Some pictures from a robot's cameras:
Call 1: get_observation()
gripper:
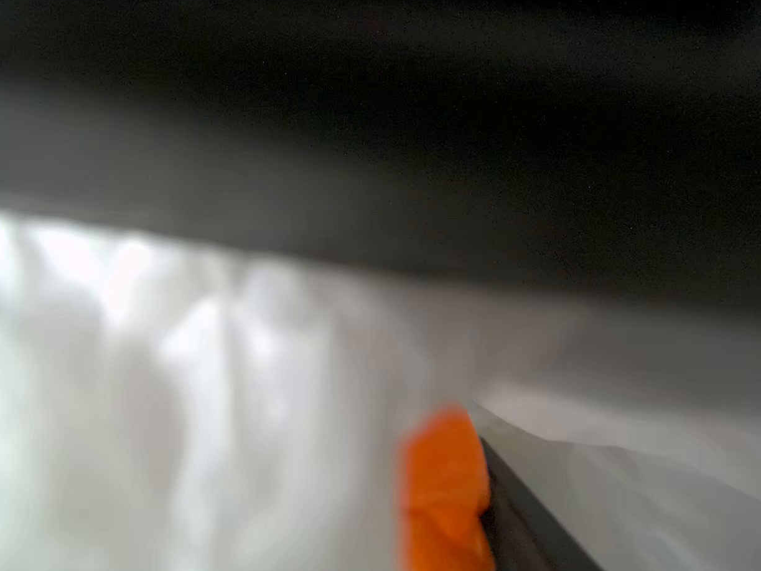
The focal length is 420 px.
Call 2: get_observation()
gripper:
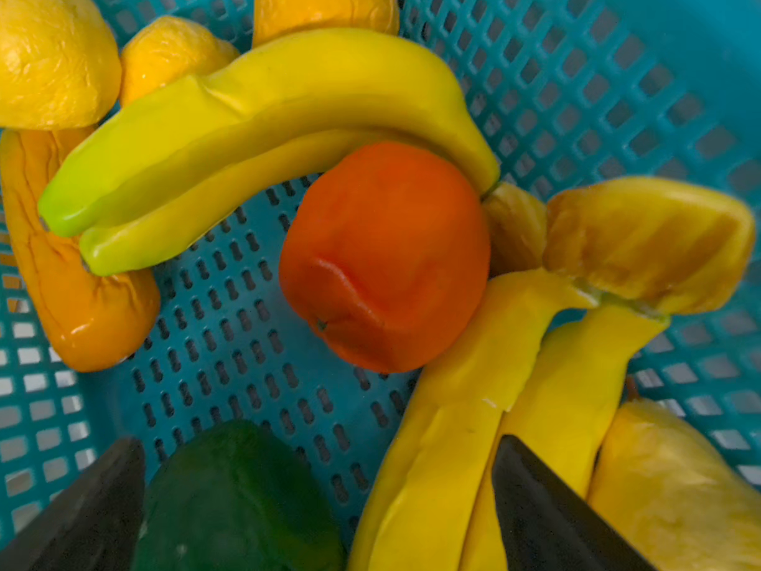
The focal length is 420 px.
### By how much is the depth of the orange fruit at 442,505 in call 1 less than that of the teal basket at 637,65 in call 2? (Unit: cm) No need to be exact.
6 cm

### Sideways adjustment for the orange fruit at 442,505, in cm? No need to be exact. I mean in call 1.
right by 2 cm

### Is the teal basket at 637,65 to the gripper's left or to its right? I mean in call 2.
right

